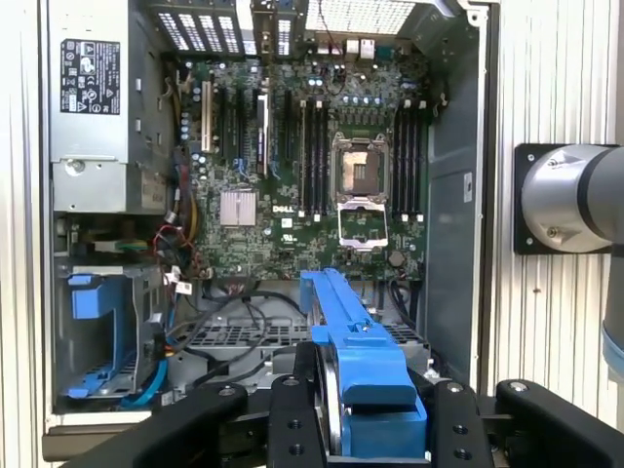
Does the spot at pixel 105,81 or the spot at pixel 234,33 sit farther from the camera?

The spot at pixel 234,33

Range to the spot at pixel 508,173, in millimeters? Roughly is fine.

559 mm

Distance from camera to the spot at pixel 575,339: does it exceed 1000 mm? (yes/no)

No

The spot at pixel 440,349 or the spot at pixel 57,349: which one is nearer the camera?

The spot at pixel 57,349

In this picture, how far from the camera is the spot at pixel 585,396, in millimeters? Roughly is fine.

578 mm

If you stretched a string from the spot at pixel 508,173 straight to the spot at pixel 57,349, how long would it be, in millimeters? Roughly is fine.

595 mm

